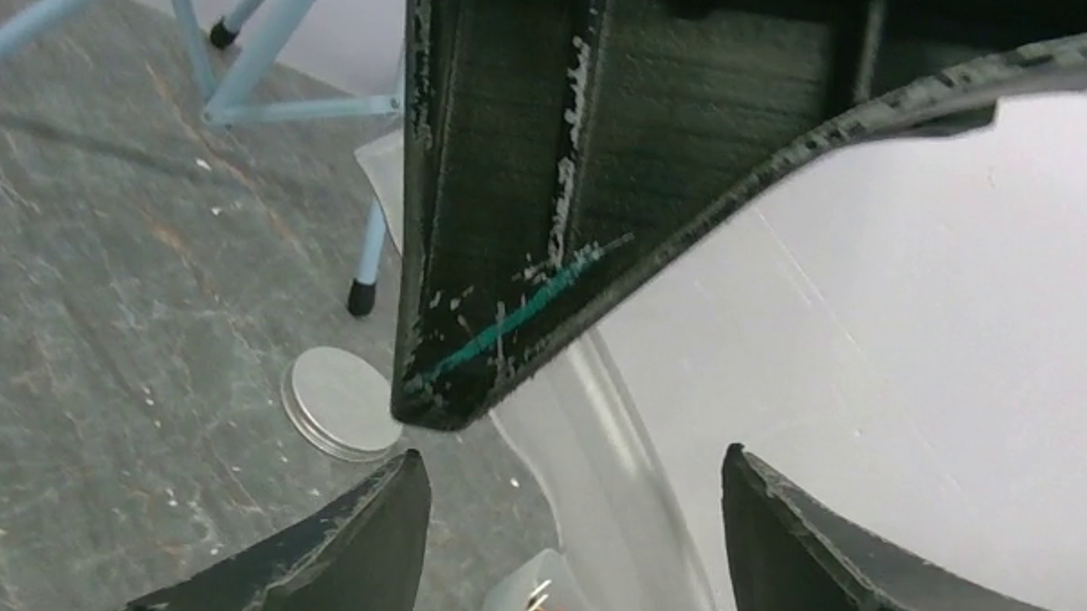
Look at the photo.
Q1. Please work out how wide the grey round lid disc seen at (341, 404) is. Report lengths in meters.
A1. 0.080 m

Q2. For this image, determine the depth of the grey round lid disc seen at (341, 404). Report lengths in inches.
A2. 19.5 in

